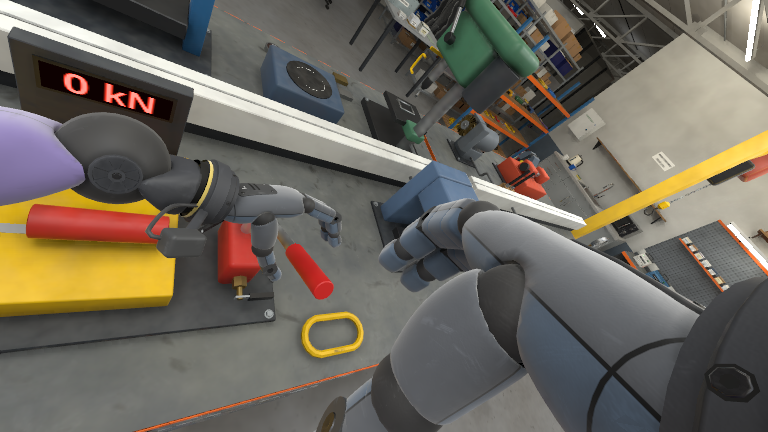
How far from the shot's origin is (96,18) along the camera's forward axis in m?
0.81

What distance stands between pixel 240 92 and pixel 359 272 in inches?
24.65

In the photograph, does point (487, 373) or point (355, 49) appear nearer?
point (487, 373)

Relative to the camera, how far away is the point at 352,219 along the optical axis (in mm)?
1044

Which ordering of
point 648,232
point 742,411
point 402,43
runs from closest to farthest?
point 742,411
point 648,232
point 402,43

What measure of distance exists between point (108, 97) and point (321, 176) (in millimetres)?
638

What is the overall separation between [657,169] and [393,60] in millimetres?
4682

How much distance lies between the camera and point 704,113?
171.46 inches

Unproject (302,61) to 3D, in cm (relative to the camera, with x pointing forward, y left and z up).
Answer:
(116.3, 32.5, 61.6)

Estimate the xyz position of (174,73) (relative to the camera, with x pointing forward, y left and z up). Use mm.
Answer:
(703, 505, 343)

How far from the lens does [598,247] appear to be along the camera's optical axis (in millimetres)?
4653

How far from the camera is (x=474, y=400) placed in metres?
0.07

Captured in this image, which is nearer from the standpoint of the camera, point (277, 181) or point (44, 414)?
point (44, 414)

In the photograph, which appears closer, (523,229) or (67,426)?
(523,229)

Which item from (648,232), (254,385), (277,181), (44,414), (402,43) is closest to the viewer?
(44,414)

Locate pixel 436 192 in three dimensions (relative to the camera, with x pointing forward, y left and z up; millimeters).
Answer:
(949, -171, 76)

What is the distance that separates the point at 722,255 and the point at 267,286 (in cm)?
600.2

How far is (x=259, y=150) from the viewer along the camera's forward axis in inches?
36.89

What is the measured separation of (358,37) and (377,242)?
4650 mm

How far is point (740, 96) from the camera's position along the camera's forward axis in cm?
411.0

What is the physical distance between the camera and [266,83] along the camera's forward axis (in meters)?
1.07

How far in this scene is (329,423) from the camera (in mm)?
94

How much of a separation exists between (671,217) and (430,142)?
491.1 centimetres
